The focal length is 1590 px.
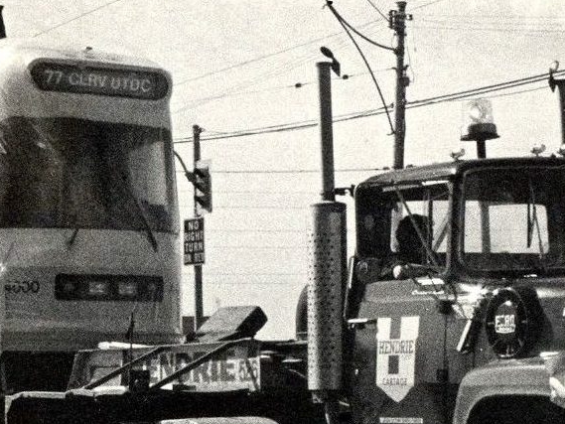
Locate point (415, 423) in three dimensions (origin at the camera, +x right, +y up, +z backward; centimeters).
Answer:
(79, -126, -944)

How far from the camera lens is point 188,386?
11999 millimetres

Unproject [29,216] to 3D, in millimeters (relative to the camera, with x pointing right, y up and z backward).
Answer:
(-2199, -43, -13746)

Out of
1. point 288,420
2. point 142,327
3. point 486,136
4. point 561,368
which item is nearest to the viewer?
point 561,368

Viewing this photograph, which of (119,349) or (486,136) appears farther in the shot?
(119,349)

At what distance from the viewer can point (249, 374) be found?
1153 cm

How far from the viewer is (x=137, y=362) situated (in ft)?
39.6

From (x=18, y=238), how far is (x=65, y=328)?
2.86ft

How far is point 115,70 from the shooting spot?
47.7ft

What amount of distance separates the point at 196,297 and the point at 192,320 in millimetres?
2978

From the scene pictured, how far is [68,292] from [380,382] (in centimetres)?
483

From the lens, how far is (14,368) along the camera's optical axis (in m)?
13.5

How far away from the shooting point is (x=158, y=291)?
14.6 metres

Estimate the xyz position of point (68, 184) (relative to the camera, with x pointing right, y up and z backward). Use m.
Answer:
(-1.89, 0.24, -13.96)

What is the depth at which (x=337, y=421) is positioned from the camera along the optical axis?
10058 millimetres

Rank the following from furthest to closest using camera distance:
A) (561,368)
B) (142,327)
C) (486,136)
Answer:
(142,327), (486,136), (561,368)

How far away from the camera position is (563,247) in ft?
30.6

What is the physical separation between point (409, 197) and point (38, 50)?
18.1 ft

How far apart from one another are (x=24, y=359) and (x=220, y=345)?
2595 mm

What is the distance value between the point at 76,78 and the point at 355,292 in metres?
5.19

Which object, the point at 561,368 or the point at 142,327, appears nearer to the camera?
the point at 561,368

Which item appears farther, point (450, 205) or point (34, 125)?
point (34, 125)

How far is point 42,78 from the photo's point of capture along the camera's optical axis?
1395 centimetres
